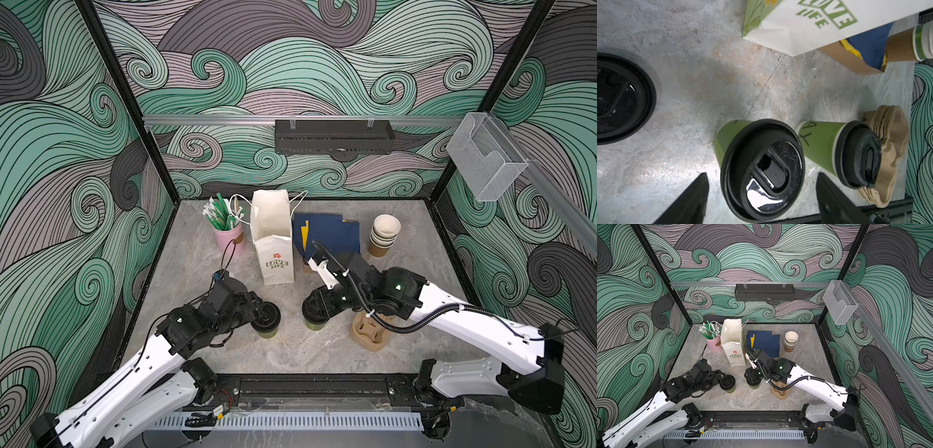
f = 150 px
How far forward along the approach axis does the lid near (760, 176) sit relative to the gripper's fingertips?
-> 2.2cm
